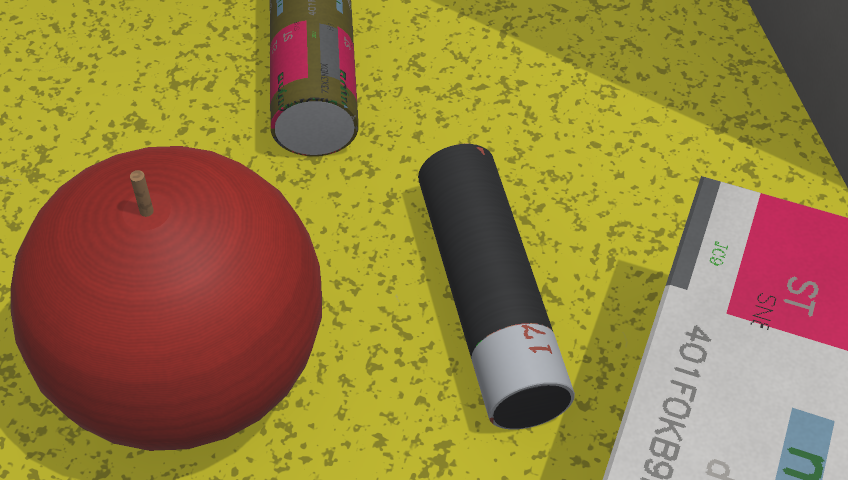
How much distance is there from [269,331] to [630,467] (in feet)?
0.227

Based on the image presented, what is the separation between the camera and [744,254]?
0.250m

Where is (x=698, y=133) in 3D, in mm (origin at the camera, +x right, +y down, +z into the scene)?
(68, -27, 319)

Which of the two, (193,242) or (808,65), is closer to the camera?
(193,242)

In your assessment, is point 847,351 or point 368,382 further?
point 368,382

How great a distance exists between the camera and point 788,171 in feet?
1.023

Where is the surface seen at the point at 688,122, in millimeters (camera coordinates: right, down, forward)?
(66, -29, 321)

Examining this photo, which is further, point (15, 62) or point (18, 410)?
point (15, 62)

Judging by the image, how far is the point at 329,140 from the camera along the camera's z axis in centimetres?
30.9

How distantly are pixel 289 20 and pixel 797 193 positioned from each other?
13.0 centimetres

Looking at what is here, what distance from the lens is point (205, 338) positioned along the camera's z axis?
22.8 centimetres

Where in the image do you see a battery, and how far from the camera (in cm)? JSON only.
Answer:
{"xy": [494, 289], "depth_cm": 26.9}

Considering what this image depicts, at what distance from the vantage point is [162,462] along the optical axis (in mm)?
264

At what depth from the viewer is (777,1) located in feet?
1.081

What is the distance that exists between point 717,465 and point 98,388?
0.362 ft

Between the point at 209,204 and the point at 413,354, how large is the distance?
6.6 centimetres

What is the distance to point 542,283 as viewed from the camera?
292mm

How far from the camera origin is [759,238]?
0.252 meters
